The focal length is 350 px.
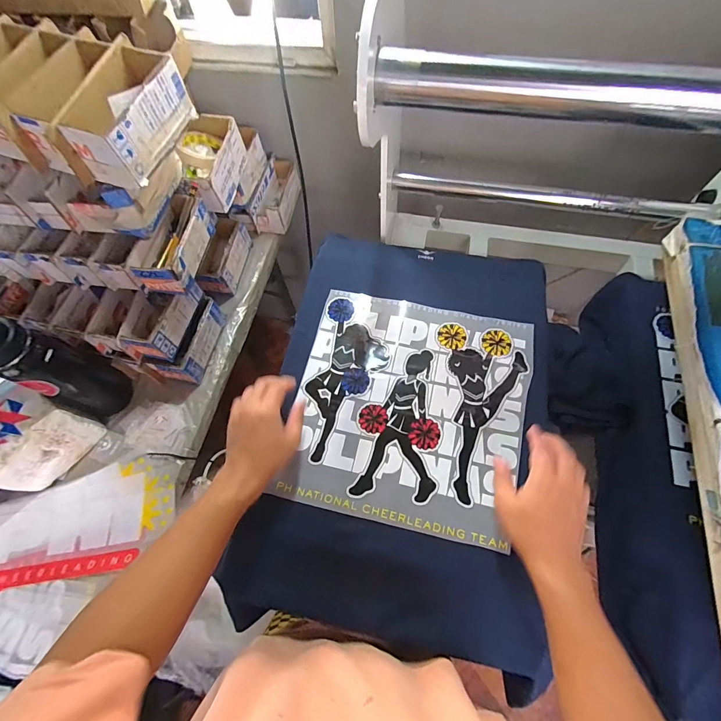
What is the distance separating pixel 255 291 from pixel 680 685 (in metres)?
0.901

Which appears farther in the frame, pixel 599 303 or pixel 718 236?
pixel 599 303

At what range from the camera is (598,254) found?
2.718 ft

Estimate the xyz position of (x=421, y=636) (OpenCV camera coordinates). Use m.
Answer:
(0.074, 0.335, 0.430)

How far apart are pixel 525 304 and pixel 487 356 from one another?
12.7cm

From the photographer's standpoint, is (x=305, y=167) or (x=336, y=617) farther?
(x=305, y=167)

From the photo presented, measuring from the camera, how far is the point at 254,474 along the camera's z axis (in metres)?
0.406

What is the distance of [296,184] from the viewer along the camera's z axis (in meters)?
0.880

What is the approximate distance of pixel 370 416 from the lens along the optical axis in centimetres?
52.4

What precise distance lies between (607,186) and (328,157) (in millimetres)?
596

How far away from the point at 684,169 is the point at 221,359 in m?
0.951

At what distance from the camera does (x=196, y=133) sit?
2.252 feet

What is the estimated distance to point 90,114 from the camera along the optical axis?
447 millimetres

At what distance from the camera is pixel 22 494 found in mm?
637

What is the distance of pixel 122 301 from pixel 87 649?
1.726ft

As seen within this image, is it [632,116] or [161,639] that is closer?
[161,639]

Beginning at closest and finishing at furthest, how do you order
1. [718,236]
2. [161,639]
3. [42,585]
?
[161,639] < [718,236] < [42,585]

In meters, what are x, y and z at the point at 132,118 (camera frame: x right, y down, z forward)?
(-0.275, -0.292, 0.428)

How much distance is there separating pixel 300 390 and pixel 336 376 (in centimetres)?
5.9

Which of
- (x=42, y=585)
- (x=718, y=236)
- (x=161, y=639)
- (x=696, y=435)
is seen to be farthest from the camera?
(x=42, y=585)

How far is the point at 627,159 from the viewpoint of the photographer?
689 millimetres

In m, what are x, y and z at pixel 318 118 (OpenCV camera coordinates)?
(-0.087, -0.506, 0.740)

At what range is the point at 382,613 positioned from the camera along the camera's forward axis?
1.391 ft
